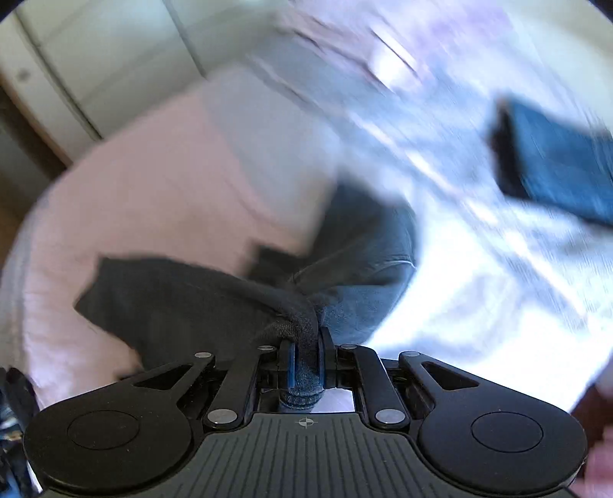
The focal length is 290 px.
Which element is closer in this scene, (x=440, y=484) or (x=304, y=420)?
(x=440, y=484)

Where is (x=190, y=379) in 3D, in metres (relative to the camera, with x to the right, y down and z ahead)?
(-0.034, 0.031, 0.071)

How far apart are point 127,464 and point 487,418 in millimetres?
75

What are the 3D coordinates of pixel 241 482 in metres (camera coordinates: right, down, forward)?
(-0.012, 0.038, 0.039)

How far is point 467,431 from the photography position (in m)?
0.05

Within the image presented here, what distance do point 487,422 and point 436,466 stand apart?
0.02m

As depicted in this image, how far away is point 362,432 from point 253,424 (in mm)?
24

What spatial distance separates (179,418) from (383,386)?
5.2 cm

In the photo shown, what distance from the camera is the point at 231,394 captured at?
66mm

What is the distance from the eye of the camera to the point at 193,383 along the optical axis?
0.07 metres

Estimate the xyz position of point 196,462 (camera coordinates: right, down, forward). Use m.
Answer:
(-0.021, 0.036, 0.041)

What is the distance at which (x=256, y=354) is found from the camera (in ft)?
0.31

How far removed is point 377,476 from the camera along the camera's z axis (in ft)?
0.13

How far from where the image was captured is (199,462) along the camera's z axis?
0.133 ft

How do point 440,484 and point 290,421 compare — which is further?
point 290,421

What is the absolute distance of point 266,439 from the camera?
0.05 m

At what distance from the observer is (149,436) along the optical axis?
0.04 m

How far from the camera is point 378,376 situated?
76 millimetres
